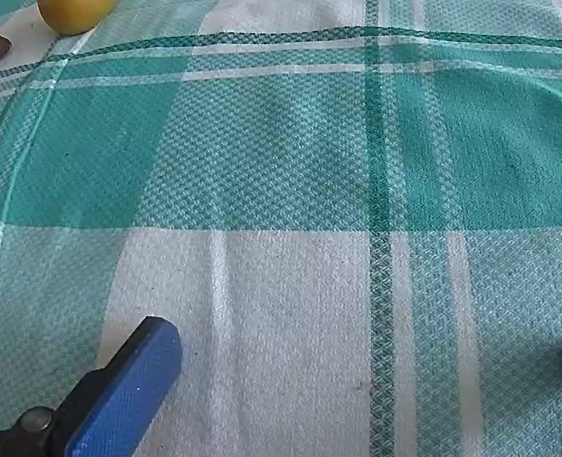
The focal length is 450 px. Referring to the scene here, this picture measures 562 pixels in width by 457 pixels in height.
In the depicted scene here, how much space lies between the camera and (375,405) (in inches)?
4.03

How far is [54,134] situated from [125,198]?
60 mm

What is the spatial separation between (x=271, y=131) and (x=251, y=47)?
0.053 m

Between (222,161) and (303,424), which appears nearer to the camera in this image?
(303,424)

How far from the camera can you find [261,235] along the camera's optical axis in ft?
0.435

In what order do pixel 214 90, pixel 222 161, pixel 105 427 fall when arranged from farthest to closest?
pixel 214 90, pixel 222 161, pixel 105 427

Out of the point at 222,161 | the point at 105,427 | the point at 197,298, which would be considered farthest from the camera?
the point at 222,161

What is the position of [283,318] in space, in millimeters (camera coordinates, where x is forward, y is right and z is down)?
(119, 0, 24)

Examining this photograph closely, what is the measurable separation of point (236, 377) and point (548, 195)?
4.19 inches

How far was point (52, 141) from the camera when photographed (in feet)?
0.569

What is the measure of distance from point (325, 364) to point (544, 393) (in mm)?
56

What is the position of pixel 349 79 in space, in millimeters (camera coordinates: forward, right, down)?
(163, 25, -56)

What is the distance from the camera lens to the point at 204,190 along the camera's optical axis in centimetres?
14.6

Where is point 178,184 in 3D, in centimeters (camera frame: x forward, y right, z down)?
(14.9, -3.5, -1.4)

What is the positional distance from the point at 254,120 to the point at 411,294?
0.083 meters

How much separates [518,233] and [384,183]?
0.044 metres

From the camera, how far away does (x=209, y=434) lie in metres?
0.105

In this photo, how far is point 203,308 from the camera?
123mm

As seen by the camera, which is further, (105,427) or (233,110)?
(233,110)

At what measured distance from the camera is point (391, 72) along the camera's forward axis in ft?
0.531

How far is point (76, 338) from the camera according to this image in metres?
0.124

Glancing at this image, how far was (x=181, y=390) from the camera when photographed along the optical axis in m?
0.112

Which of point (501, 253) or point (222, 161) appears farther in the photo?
point (222, 161)
